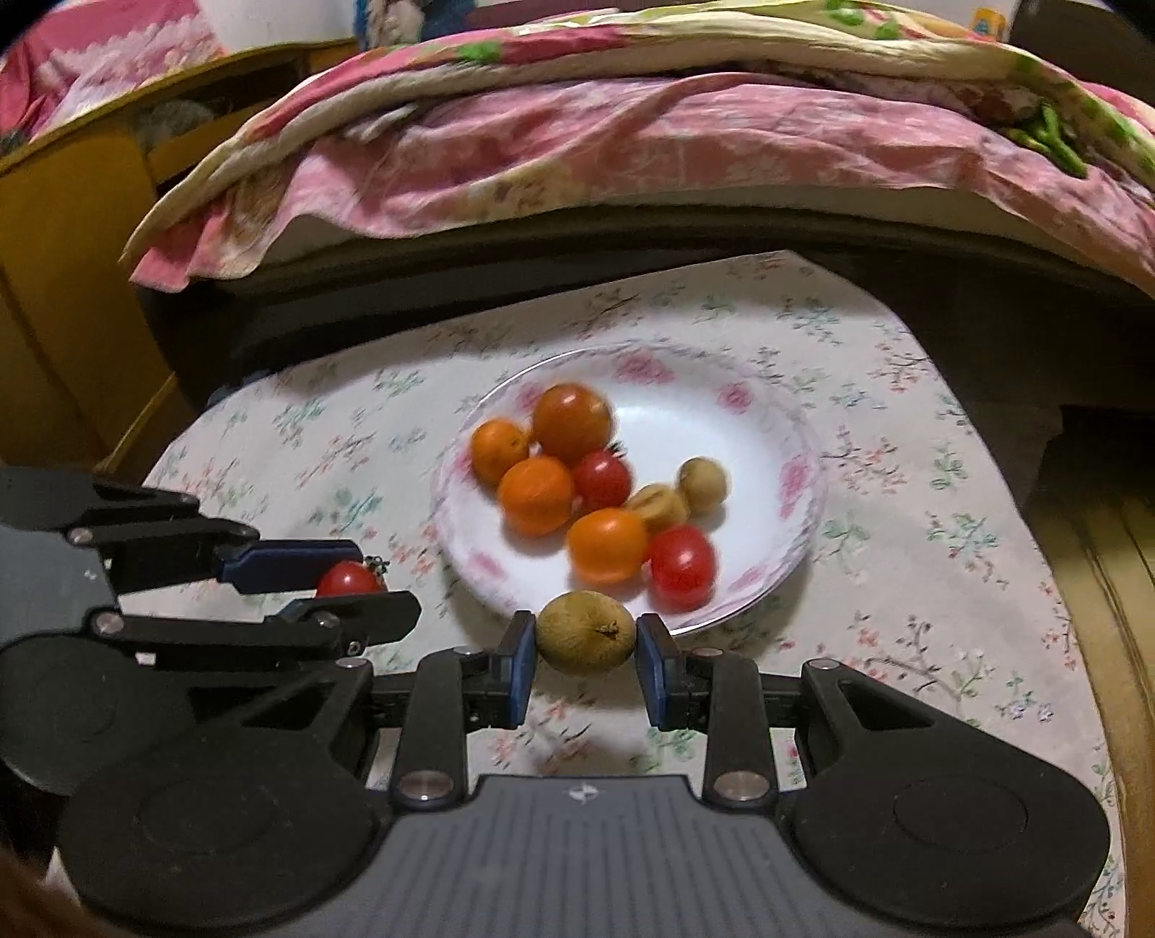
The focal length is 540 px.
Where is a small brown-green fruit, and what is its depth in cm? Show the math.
Position in the image: (587, 632)
Opposite edges: (586, 590), (586, 675)
Size in the image = 675 - 590 = 85 px
Actual size ≈ 2.2 cm
Distance from the camera = focal length × actual size / size in the image = 540 × 2.2 / 85 = 14.0 cm
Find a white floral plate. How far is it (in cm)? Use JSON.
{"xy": [751, 411], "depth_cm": 27.2}
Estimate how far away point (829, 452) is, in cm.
27.8
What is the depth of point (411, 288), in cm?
37.5
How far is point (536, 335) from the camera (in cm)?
37.8
